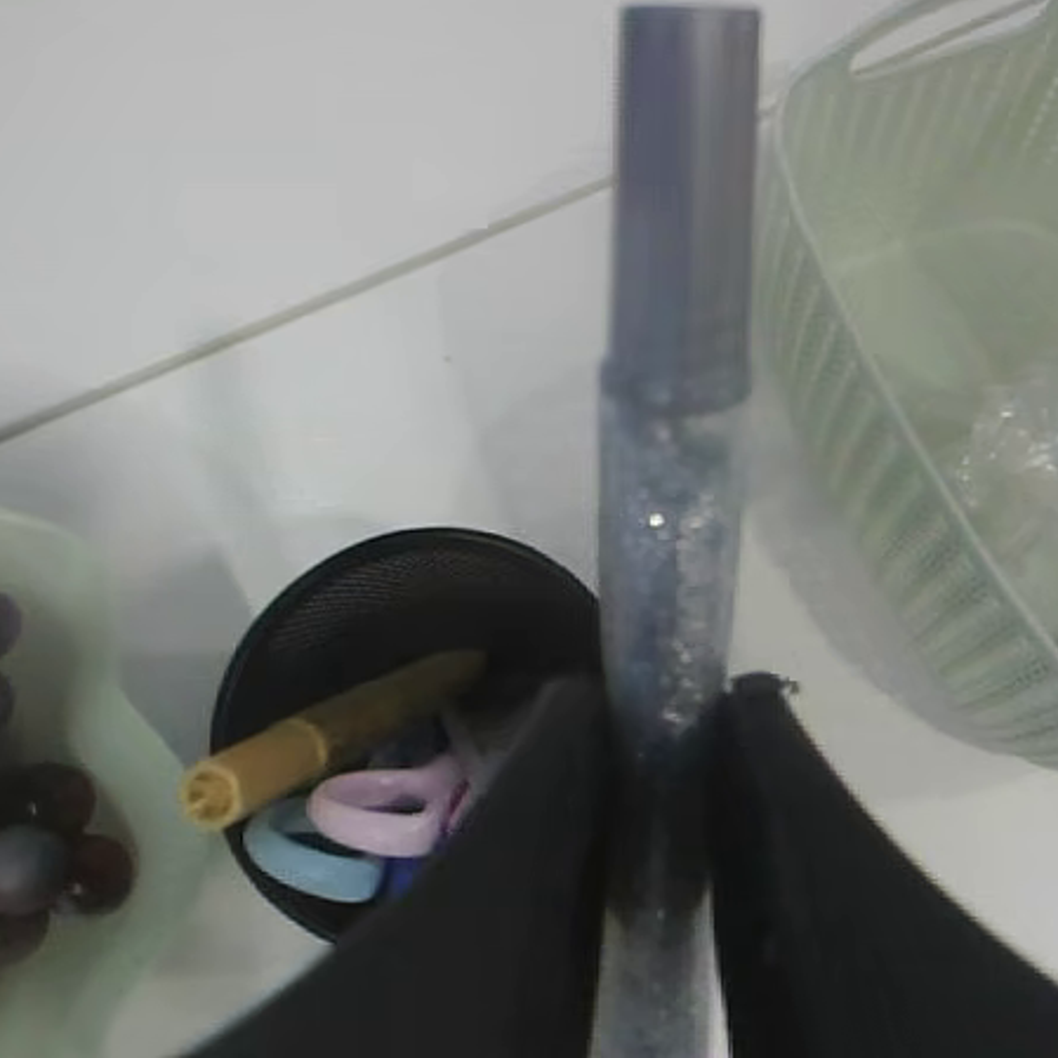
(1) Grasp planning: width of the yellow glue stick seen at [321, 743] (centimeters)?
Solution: 1.2 cm
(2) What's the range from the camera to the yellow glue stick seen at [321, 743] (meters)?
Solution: 0.225 m
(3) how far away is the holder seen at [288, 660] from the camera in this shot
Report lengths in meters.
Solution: 0.238 m
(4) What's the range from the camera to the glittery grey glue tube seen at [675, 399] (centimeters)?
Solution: 9.5 cm
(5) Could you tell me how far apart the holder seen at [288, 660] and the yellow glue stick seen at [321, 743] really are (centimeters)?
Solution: 2.1 cm
